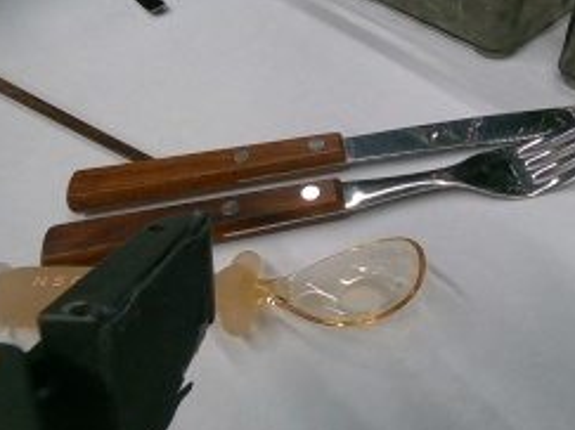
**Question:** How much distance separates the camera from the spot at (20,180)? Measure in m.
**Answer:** 0.213 m

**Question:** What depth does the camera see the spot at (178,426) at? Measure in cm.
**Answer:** 13.9 cm

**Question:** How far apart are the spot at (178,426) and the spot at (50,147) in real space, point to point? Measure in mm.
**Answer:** 136 mm

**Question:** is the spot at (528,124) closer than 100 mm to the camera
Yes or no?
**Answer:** no

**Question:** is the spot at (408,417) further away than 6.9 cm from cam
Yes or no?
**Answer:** yes

